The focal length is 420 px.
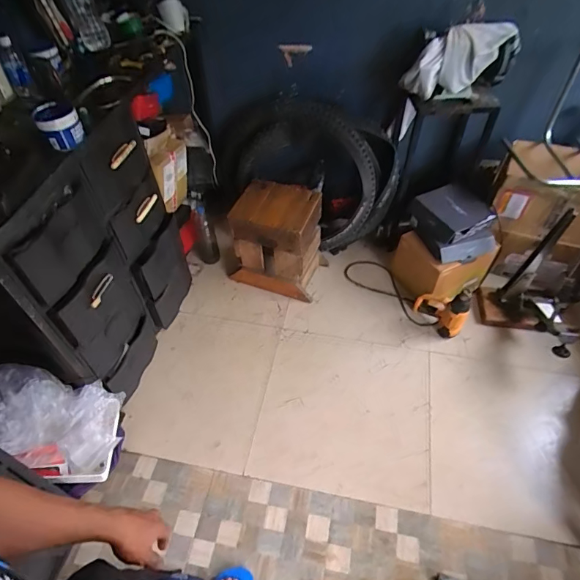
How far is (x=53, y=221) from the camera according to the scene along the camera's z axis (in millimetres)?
962

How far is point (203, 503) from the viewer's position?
133.1 centimetres

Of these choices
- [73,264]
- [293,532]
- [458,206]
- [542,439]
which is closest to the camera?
[73,264]

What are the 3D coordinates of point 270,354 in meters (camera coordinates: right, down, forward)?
(-0.078, 0.256, 1.677)

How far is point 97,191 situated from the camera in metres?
1.171

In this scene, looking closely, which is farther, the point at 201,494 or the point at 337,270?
the point at 337,270

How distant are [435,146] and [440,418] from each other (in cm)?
104.7

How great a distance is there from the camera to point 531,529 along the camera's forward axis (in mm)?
1267

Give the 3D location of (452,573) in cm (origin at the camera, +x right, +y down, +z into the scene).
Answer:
(46.0, 80.0, 118.4)

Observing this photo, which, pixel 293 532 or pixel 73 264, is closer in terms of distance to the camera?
pixel 73 264

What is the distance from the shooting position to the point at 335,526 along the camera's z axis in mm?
1282

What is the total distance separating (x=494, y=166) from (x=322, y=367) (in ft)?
3.844

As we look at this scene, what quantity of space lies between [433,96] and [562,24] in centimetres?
45.9

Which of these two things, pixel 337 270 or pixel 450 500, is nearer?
pixel 450 500

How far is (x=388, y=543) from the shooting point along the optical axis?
4.107ft

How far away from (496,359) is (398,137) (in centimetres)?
99.8

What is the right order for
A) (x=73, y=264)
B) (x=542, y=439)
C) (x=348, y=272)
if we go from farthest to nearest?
1. (x=348, y=272)
2. (x=542, y=439)
3. (x=73, y=264)

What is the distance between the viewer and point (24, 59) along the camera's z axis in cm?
123.0

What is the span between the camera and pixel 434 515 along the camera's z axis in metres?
1.290

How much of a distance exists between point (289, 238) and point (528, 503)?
1.182 metres

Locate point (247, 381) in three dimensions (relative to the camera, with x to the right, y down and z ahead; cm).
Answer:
(-16.1, 35.1, 160.2)

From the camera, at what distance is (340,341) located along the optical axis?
1.699 m

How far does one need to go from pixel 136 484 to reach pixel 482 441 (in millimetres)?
1185
